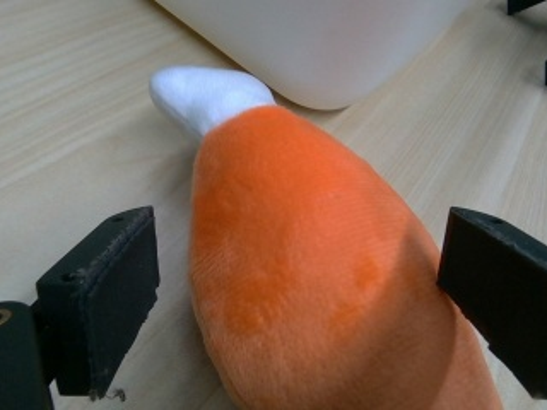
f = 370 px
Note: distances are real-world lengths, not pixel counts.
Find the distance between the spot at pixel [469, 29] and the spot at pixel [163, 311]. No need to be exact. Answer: 30 centimeters
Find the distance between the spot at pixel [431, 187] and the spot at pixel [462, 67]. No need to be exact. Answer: 12 centimeters
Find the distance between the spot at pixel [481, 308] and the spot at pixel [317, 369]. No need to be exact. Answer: 4 centimeters
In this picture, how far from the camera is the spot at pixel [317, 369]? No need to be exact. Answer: 9 centimeters
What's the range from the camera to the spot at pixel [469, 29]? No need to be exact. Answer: 29 centimeters
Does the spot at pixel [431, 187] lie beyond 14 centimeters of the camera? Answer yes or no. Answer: yes
